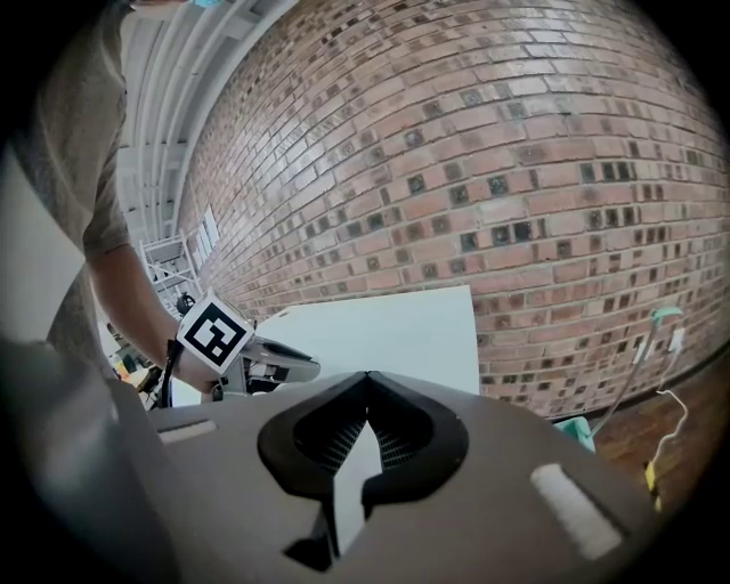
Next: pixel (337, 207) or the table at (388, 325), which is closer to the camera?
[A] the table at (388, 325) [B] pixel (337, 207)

A

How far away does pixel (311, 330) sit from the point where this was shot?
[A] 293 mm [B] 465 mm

B

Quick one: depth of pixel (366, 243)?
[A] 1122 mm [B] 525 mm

B

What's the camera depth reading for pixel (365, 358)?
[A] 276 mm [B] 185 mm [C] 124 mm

A

